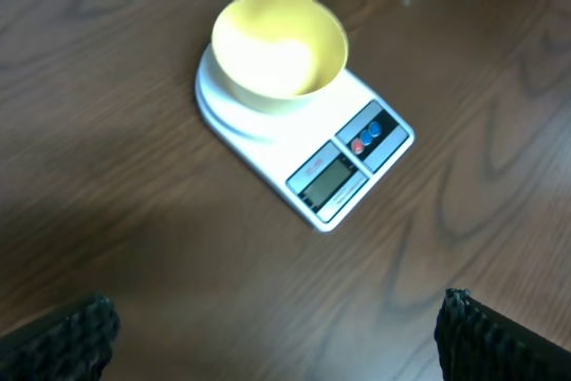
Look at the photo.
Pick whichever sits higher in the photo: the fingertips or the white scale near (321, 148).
the white scale near (321, 148)
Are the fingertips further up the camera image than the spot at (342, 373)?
yes
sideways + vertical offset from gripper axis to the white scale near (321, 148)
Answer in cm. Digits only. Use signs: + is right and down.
[4.0, 3.9]
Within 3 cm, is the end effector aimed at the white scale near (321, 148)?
no
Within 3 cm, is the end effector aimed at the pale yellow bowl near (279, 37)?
no
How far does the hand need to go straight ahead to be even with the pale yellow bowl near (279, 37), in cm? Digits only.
30.9
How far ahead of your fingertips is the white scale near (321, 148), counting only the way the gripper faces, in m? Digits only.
0.251
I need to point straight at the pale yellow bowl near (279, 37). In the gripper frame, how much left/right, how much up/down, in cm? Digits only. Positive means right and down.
[-0.1, -5.9]
